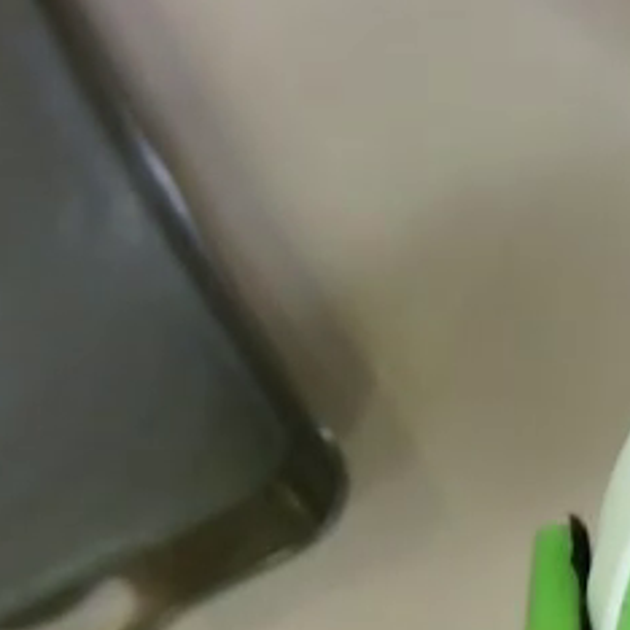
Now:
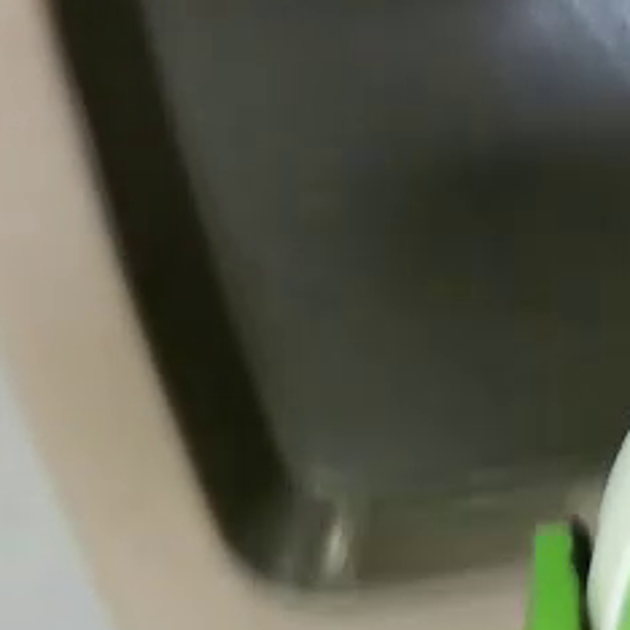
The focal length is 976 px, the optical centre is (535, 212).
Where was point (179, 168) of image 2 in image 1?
out of view
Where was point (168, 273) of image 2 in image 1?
out of view
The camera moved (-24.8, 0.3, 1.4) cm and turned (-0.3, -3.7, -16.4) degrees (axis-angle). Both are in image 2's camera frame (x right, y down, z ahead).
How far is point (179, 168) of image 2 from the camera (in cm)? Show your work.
Same point in image 1: out of view, so can't triangulate
Depth by eye ~ 25.6 cm
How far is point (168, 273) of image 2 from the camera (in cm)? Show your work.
Same point in image 1: out of view, so can't triangulate
Depth by eye ~ 26.2 cm
